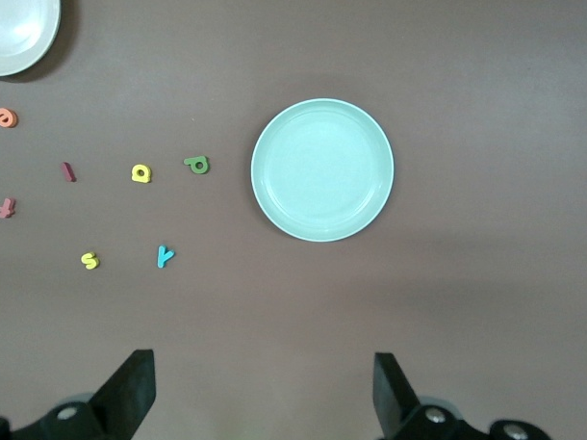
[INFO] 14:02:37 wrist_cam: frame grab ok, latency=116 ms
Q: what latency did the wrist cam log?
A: 116 ms
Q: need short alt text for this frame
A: Plates and colourful letters on a tabletop
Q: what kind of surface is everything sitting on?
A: A plain grey-brown flat surface
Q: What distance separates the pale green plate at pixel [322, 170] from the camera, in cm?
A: Around 54.1 cm
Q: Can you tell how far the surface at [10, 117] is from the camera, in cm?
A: Around 52.6 cm
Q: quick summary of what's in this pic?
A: A robot gripper's two dark fingers reach in at the bottom, over a plain surface with a pale turquoise plate, part of a white plate and some small colourful letter shapes.
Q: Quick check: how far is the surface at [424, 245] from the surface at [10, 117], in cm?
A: Around 63.3 cm
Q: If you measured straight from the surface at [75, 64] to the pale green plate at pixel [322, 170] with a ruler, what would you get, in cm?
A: Around 37.8 cm
